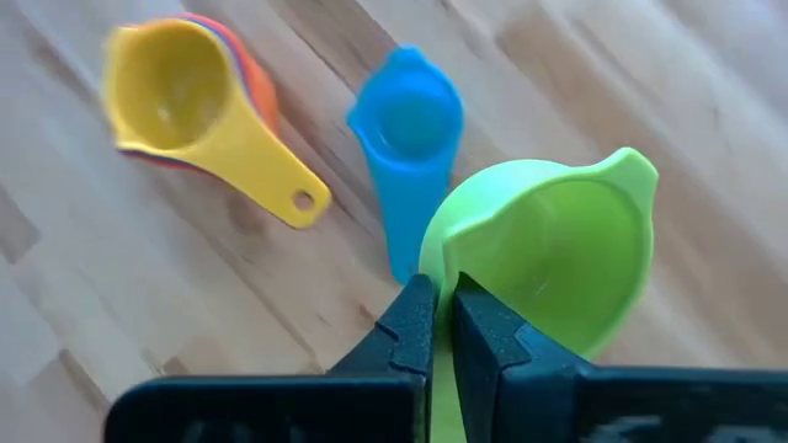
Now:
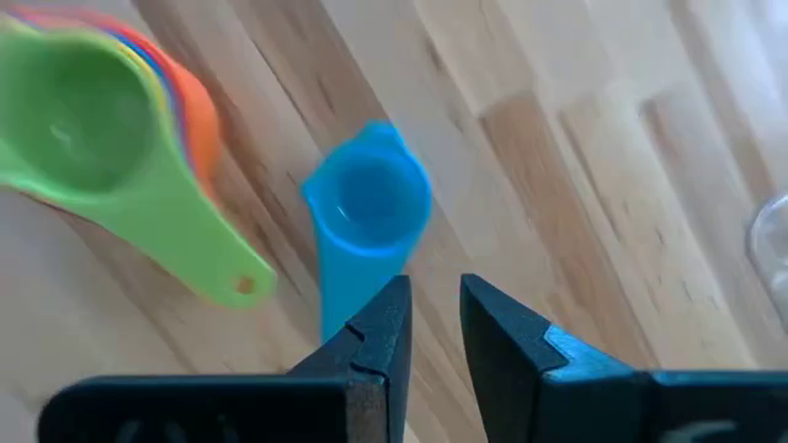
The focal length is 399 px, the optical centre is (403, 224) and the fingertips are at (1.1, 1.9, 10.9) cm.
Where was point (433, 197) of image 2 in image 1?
[464, 109]
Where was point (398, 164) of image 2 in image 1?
[427, 83]
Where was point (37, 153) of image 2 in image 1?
[147, 130]
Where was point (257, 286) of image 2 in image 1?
[314, 201]
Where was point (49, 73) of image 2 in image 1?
[148, 60]
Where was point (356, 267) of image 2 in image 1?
[406, 185]
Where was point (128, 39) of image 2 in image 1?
[199, 20]
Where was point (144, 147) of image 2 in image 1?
[221, 102]
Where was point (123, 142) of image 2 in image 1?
[205, 107]
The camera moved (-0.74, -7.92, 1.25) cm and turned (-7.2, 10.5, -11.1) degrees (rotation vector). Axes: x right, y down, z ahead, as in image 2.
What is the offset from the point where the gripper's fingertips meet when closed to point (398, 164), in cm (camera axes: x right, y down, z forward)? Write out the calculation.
Same point in image 1: (427, 83)
Lens distortion: small
Corrected for the turn = (427, 83) rotated by (7.2, -10.5, 11.1) degrees = (387, 25)
Disparity in y = 25 - 164 = -139 px
Pixels from centre = 25 - 224 = -199 px
Depth = (focal length * move down - pixels from centre * move ahead) / disparity = (399 * (-7.92) - (-199) * 1.25) / (-139) = (-3160.08 - (-248.75)) / (-139) = -2911.33 / (-139) = 20.9 cm
Right of the camera = (x - centre x) * depth / focal length = (398 - 403) * 20.9 / 399 = -0.3 cm
Down from the camera = (y - centre y) * depth / focal length = (164 - 224) * 20.9 / 399 = -3.1 cm
Offset = (right, down, depth) - fingertips = (-0.3, -3.1, 20.9) - (1.1, 1.9, 10.9) = (-1.4, -5.0, 10.0) cm
Between the fingers? no
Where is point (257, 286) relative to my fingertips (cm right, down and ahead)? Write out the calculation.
Same point in image 1: (314, 201)
Lens distortion: small
Corrected for the turn = (314, 201) rotated by (7.2, -10.5, 11.1) degrees = (243, 122)
Disparity in y = 122 - 286 = -164 px
Pixels from centre = 122 - 224 = -102 px
Depth = (focal length * move down - pixels from centre * move ahead) / disparity = (399 * (-7.92) - (-102) * 1.25) / (-164) = (-3160.08 - (-127.5)) / (-164) = -3032.58 / (-164) = 18.5 cm
Right of the camera = (x - centre x) * depth / focal length = (257 - 403) * 18.5 / 399 = -6.8 cm
Down from the camera = (y - centre y) * depth / focal length = (286 - 224) * 18.5 / 399 = 2.9 cm
Offset = (right, down, depth) - fingertips = (-6.8, 2.9, 18.5) - (1.1, 1.9, 10.9) = (-7.9, 1.0, 7.6) cm
Between the fingers? no
